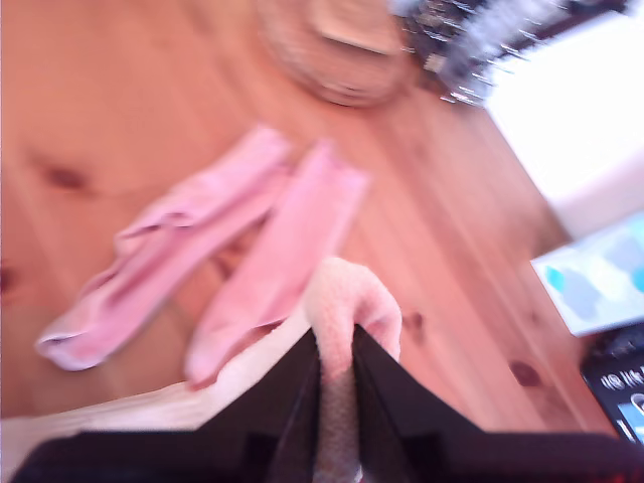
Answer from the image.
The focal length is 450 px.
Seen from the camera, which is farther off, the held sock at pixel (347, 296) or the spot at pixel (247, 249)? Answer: spot at pixel (247, 249)
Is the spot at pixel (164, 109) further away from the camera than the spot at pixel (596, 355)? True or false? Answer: false
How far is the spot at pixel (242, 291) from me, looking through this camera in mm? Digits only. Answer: 355
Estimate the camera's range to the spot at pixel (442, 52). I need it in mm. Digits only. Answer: 590
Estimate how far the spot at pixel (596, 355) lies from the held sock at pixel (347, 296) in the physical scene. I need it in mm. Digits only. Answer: 512
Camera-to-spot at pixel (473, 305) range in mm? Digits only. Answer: 485
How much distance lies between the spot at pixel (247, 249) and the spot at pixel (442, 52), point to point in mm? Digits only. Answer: 389
